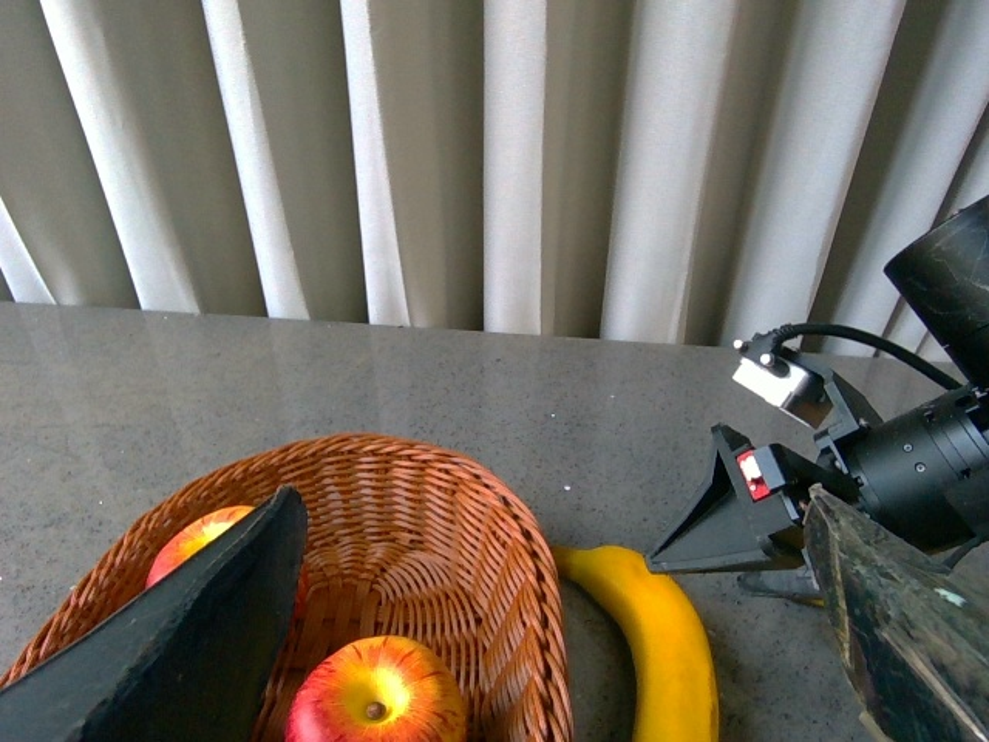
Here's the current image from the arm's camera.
State the lateral offset of the banana with respect to the gripper tips. Answer in centimetres. Roughly is fine. Return JSON. Positive means left. -> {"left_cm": -8}
To point the jaws dead-on at the apple located at [382, 688], how much should they move horizontally and vertically in the gripper's own frame, in centimetres? Roughly is fine. Return JSON. Use signs: + is left and up. -> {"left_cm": 5, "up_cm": -16}
Distance and direction, both horizontal and vertical, from the gripper's aim to the basket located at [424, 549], in centimetres? Roughly is fine. Return JSON. Positive means left and up. -> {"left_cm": 5, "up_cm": -22}
